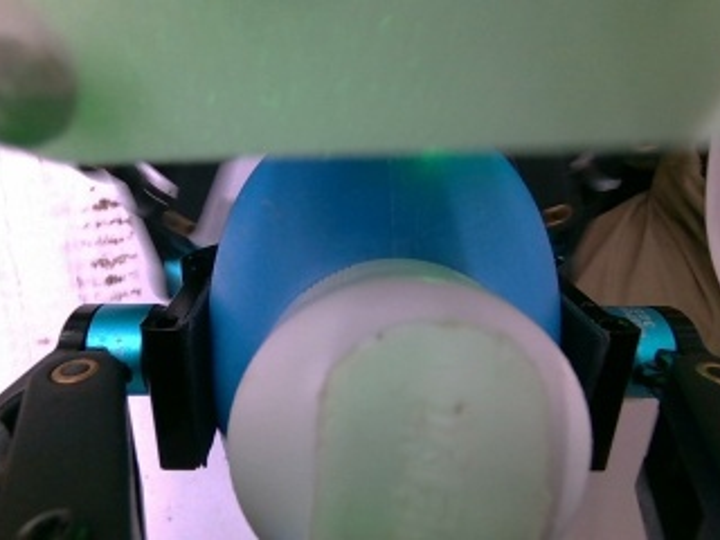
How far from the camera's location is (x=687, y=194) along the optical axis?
0.41 metres

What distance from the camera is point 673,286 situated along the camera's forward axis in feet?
1.39

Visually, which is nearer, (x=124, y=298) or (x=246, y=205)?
(x=246, y=205)

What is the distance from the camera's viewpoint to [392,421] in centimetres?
5.6

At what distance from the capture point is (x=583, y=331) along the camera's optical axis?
86mm

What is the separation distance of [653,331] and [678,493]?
1.11 inches

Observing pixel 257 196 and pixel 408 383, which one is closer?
pixel 408 383

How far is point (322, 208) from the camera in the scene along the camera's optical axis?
0.08m

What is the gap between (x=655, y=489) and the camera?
0.245ft

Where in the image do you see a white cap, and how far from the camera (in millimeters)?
(410, 428), 56 millimeters

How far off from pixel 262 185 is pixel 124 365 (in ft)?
0.13

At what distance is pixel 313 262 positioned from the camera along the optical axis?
77mm

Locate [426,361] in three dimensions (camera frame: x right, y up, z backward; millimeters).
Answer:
(8, -11, -58)

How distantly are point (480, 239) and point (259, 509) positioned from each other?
5.2 cm

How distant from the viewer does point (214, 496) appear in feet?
1.00

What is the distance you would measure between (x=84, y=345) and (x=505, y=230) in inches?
2.89

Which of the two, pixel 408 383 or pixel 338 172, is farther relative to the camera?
pixel 338 172

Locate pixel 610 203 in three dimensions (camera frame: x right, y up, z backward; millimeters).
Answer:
(256, 68, -519)
